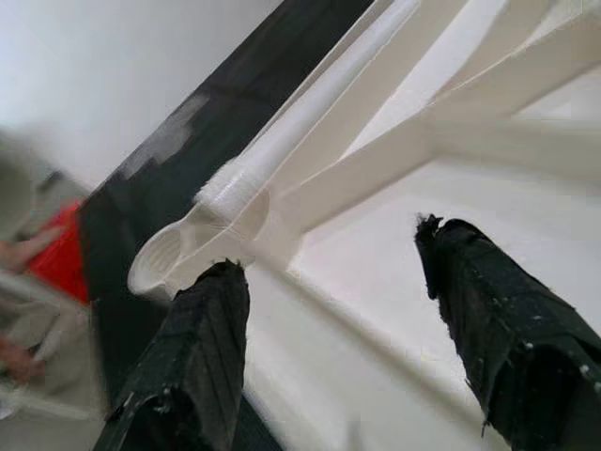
**Question:** What distance is point x=302, y=200 from the camera at? A rough figure will do. Reply in plain English.
**Answer:** Depth: 9 in.

**Question:** Quick one: point x=396, y=90 nearer the lens than point x=446, y=246? (yes/no)
**Answer:** No.

**Question:** Farther one, point x=178, y=349 or point x=352, y=200? Reply in plain English.
**Answer:** Point x=352, y=200 is further away.

